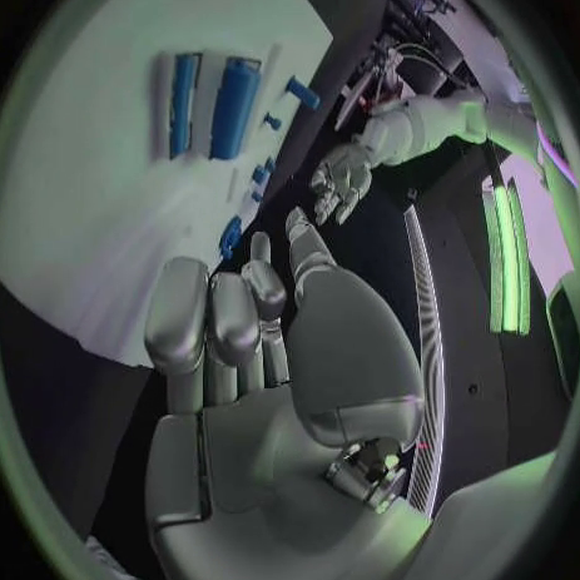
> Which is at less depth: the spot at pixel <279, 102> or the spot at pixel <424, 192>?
Looks like the spot at pixel <279, 102>.
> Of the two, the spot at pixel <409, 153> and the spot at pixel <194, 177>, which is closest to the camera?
That would be the spot at pixel <194, 177>.
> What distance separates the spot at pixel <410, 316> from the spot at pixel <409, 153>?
~58.6 in
